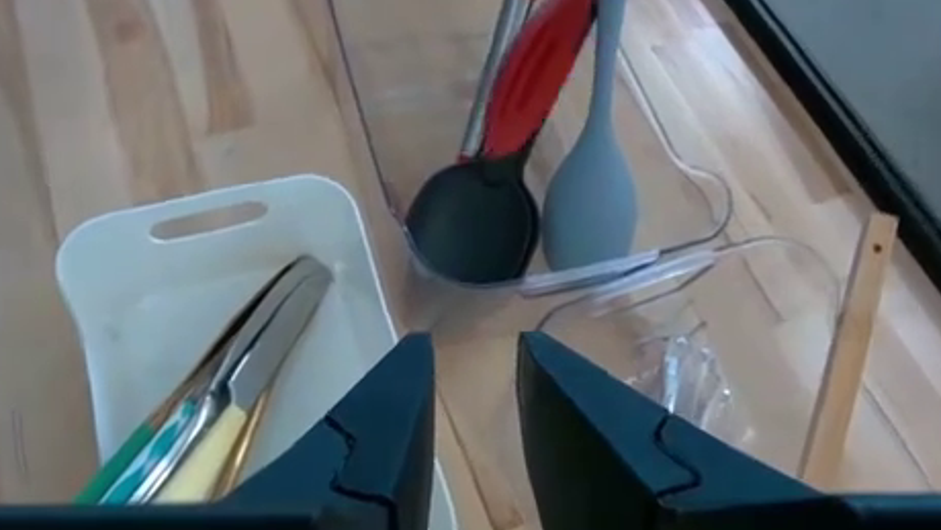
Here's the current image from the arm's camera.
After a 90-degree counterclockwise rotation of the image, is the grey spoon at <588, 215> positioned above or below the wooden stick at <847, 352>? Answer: Below.
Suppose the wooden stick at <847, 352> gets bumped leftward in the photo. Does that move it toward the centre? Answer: Yes.
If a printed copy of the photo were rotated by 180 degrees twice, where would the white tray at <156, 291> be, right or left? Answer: Left.
